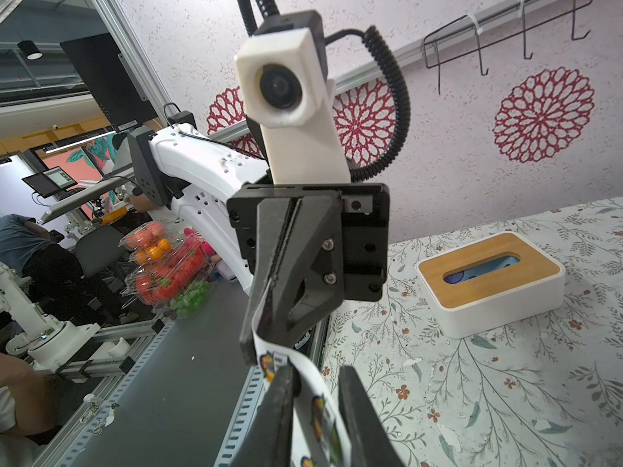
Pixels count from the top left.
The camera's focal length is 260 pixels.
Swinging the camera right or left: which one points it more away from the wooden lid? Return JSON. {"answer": "left"}
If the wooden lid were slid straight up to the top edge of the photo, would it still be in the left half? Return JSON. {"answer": "no"}
